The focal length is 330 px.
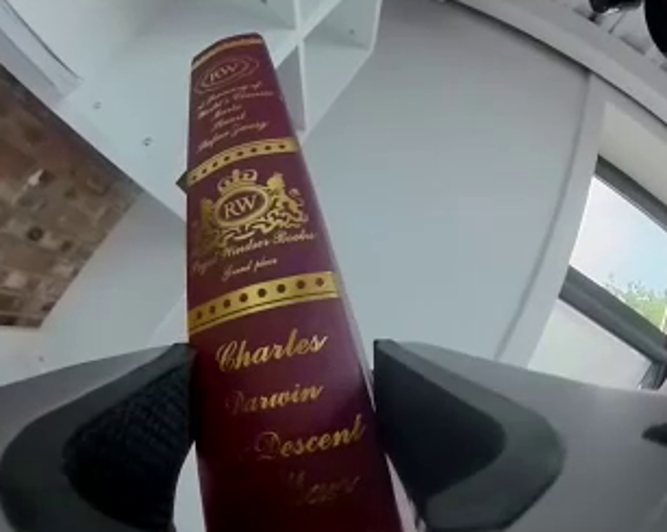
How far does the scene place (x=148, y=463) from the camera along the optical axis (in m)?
0.087

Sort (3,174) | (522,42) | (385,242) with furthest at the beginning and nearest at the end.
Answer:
(522,42) → (385,242) → (3,174)

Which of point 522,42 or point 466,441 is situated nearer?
point 466,441

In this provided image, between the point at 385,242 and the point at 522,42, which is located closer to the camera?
the point at 385,242

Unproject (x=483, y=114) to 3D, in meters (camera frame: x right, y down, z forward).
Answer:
(0.565, -0.526, 1.075)

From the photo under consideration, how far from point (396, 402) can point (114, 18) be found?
1.910 feet

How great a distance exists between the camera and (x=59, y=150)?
0.453m

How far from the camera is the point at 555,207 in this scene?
40.82 inches

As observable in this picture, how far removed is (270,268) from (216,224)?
2.7cm

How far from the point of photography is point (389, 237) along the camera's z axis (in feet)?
3.217

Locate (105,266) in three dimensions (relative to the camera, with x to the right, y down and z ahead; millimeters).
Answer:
(-496, 22, 627)

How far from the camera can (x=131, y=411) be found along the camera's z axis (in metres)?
0.076

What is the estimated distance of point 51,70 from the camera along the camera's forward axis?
0.140 meters

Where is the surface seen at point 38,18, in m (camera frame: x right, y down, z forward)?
(-0.378, -0.298, 0.236)

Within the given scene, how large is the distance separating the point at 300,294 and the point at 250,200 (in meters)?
0.039

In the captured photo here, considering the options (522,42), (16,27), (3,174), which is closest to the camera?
(16,27)

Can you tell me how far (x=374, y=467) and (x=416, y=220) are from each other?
0.940 m

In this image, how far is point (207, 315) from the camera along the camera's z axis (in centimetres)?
11.3

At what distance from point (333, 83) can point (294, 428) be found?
78.5cm

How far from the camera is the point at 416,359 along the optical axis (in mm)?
107

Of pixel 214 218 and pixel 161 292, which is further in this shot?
pixel 161 292

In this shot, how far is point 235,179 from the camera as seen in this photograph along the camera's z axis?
0.119 m

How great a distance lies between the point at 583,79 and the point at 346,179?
3.993 ft
